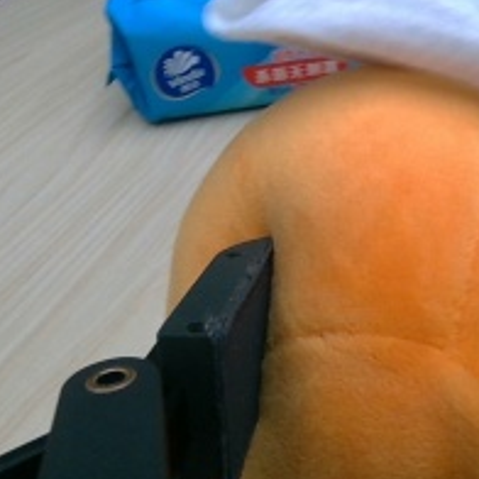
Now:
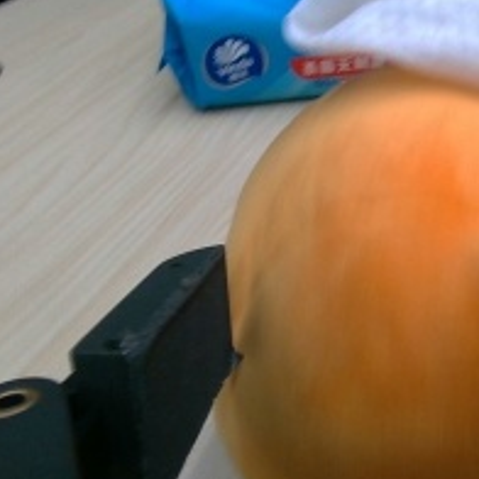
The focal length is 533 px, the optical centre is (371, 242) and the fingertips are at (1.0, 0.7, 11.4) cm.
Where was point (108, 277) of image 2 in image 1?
[62, 295]
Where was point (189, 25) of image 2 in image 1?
[136, 38]
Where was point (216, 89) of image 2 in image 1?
[167, 101]
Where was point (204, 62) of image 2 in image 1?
[153, 74]
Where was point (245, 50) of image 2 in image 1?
[195, 60]
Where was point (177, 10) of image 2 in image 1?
[122, 23]
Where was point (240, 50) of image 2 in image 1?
[190, 61]
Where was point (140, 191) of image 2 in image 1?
[92, 207]
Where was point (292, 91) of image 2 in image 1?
[245, 100]
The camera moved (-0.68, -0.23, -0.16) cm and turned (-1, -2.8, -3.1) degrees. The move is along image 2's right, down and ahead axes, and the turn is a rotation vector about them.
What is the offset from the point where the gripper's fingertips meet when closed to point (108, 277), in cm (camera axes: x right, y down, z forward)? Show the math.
In image 1: (62, 295)
Lens distortion: small, but there's too little parallax to triangulate reliably
Estimated depth ≈ 23.3 cm
Right of the camera = (x - centre x) × depth / focal length = (108 - 371) × 23.3 / 533 = -11.5 cm
Down from the camera = (y - centre y) × depth / focal length = (277 - 242) × 23.3 / 533 = 1.5 cm
From the fingertips = (right, down, depth) - fingertips = (-11.5, 1.5, 23.3) - (1.0, 0.7, 11.4) = (-12.5, 0.8, 11.9) cm
Between the fingers? no
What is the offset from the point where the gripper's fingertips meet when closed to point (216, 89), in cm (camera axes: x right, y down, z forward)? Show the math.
In image 1: (167, 101)
Lens distortion: small
Without the rotation = (167, 101) rotated by (1, 2.8, 3.1) degrees = (203, 83)
Shift in x = 203 - 216 = -13 px
Pixels from centre = 203 - 371 = -168 px
Depth = (focal length × move right - pixels from centre × move ahead) / shift = (533 × (-0.68) - (-168) × (-0.16)) / (-13) = (-362.44 - 26.88) / (-13) = -389.32 / (-13) = 29.9 cm
Right of the camera ≈ -8.8 cm
Down from the camera ≈ -8.7 cm
From the fingertips = (right, down, depth) - fingertips = (-8.8, -8.7, 29.9) - (1.0, 0.7, 11.4) = (-9.8, -9.4, 18.5) cm
Between the fingers? no
